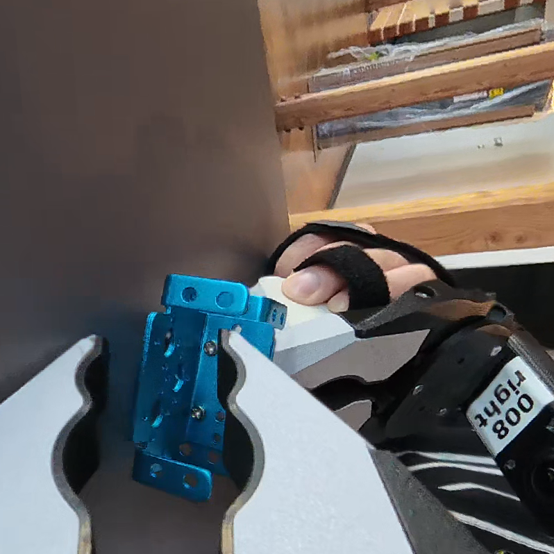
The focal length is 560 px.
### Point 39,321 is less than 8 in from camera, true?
yes

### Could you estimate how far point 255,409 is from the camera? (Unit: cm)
approx. 10.2 cm

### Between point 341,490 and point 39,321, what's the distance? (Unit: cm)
approx. 8.4 cm

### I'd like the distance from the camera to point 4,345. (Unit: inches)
approx. 4.6 in

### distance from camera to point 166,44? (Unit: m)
approx. 0.212 m

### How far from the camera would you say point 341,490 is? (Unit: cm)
approx. 8.5 cm

